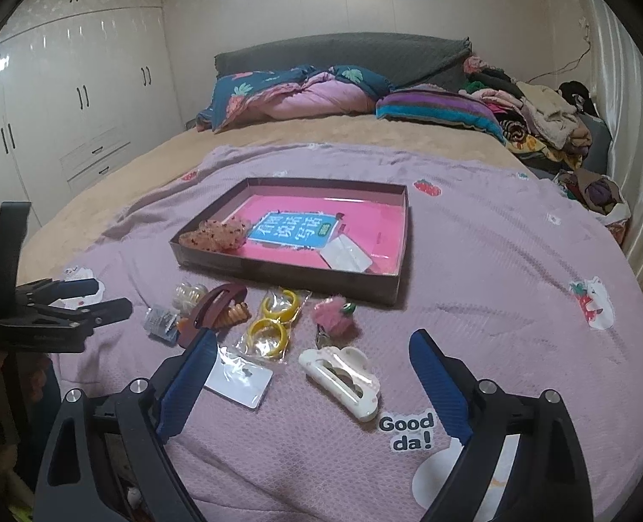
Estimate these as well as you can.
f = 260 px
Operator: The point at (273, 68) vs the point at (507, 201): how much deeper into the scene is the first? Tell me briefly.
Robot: Depth-wise, the point at (273, 68) exceeds the point at (507, 201) by 4 feet.
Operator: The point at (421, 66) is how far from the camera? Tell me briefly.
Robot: The distance from the camera to the point at (421, 66) is 5 feet.
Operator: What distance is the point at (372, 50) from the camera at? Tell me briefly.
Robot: Seen from the camera, the point at (372, 50) lies at a depth of 5 feet.
